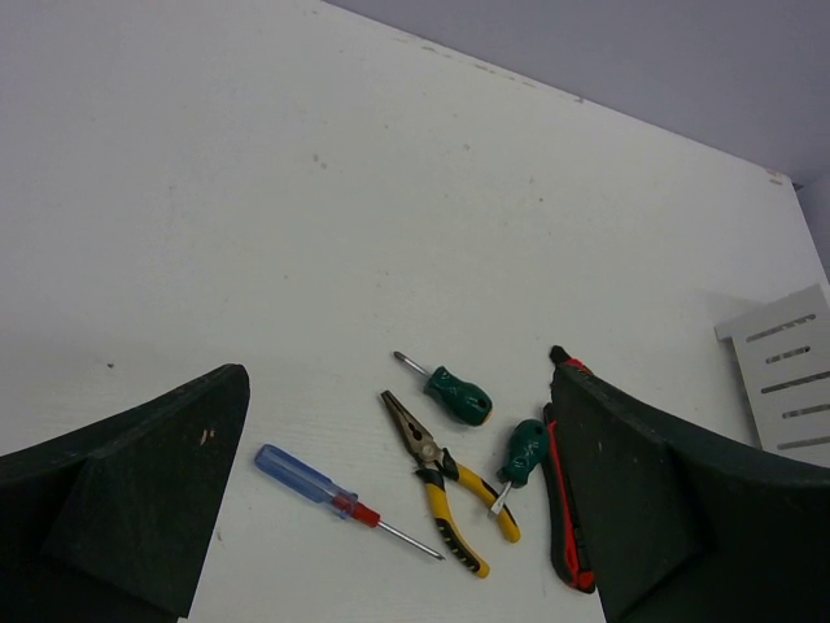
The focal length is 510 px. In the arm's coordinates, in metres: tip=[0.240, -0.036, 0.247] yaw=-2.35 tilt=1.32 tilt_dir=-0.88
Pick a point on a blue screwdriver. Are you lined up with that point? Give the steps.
Blue screwdriver: pixel (305, 480)
Spot straight below the gripper: (283, 473)
Error right in the picture ≈ 0.016 m
Error up in the picture ≈ -0.004 m
Picture right, in the arm's axes = (cos(yaw), sin(yaw)) = (cos(-2.35), sin(-2.35)) = (-0.703, -0.711)
Picture up, in the arm's axes = (-sin(yaw), cos(yaw)) = (0.711, -0.703)
Move = error right * picture right + error up * picture up = 0.016 * (-0.703, -0.711) + (-0.004) * (0.711, -0.703) = (-0.014, -0.009) m
New position = tip + move = (0.240, -0.036) + (-0.014, -0.009) = (0.226, -0.045) m
Length of the move = sqrt((-0.014)^2 + (-0.009)^2) = 0.017 m
Lined up (within 0.02 m)? 0.017 < 0.02, so yes
